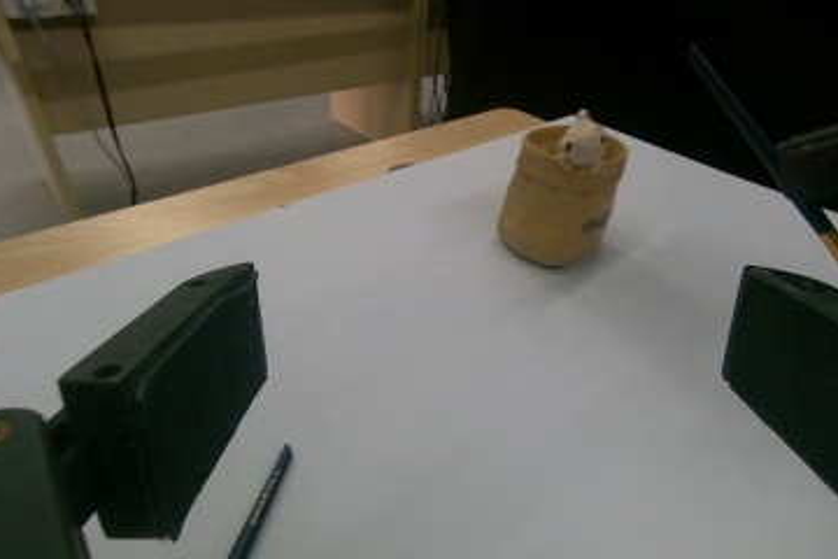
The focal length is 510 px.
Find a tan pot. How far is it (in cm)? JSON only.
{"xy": [557, 208], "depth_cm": 33.2}
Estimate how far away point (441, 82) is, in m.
1.893
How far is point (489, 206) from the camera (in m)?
0.423
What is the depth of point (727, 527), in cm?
21.5
